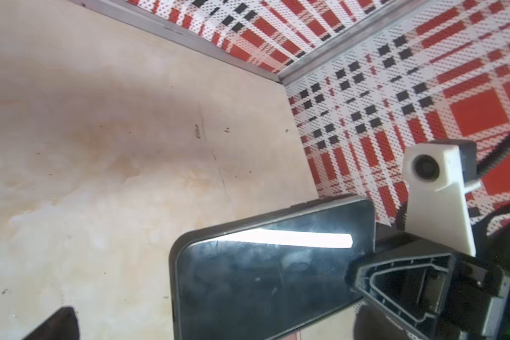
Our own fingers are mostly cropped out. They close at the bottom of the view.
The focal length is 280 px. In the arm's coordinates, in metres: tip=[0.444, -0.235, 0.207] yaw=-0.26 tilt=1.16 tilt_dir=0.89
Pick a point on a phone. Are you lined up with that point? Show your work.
Phone: at (259, 270)
Spot straight below the gripper: (33, 335)
Offset right in the picture ≈ 0.059 m
Offset up in the picture ≈ 0.027 m
Picture right, in the arm's axes = (cos(yaw), sin(yaw)) = (cos(-0.26), sin(-0.26)) = (0.966, -0.257)
Picture up, in the arm's axes = (-sin(yaw), cos(yaw)) = (0.257, 0.966)
Move = offset right · picture right + offset up · picture up = 0.059 · (0.966, -0.257) + 0.027 · (0.257, 0.966) = (0.064, 0.011) m
Target = tip + move = (0.444, -0.235) + (0.064, 0.011) = (0.508, -0.224) m
Distance to move = √(0.064² + 0.011²) = 0.065 m
Lined up (within 0.02 m)? 0.065 ≥ 0.02, so no
